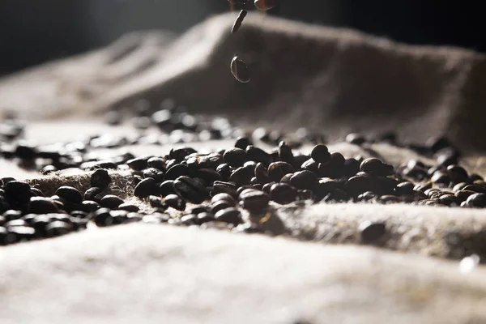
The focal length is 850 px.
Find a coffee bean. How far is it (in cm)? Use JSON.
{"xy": [190, 189], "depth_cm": 27.8}
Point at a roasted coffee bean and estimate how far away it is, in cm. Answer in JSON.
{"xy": [376, 167], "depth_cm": 29.0}
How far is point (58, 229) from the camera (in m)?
0.249
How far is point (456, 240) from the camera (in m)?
0.233
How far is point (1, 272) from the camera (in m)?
0.221
